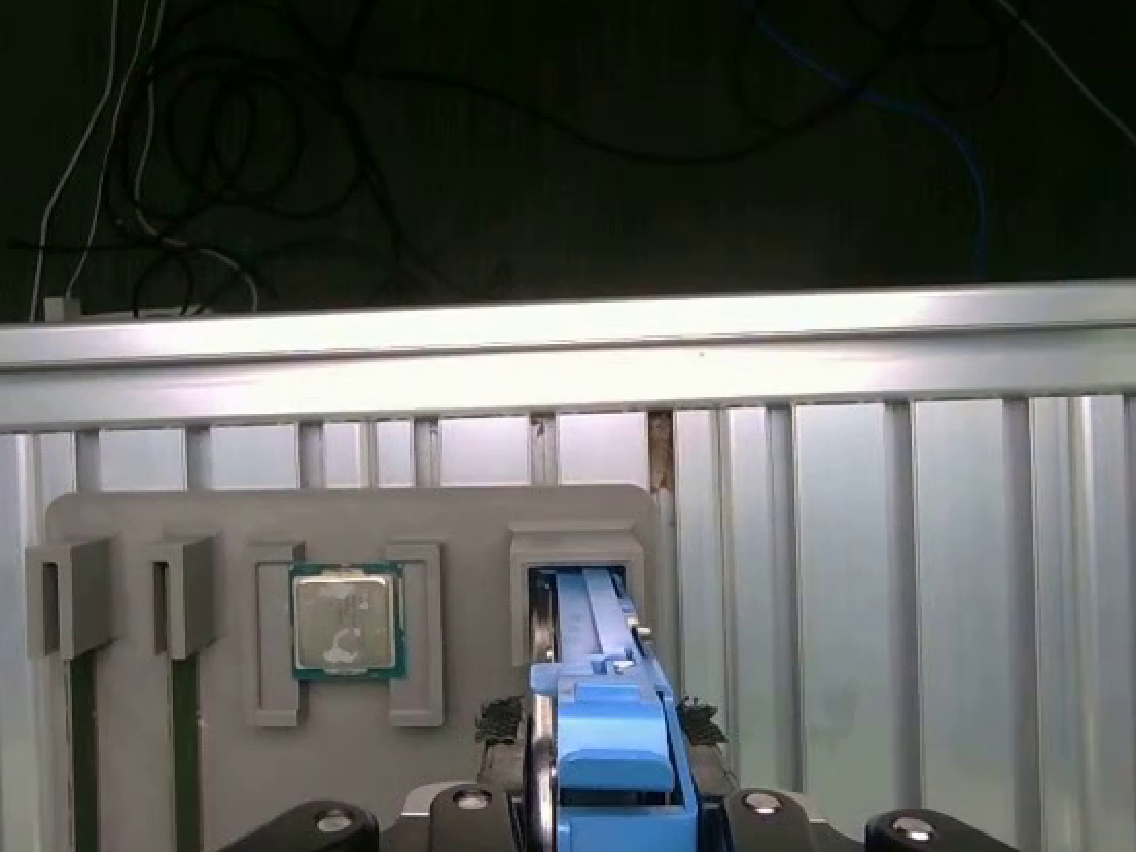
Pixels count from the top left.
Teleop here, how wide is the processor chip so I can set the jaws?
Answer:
3.5cm.
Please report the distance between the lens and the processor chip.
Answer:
25.8cm.
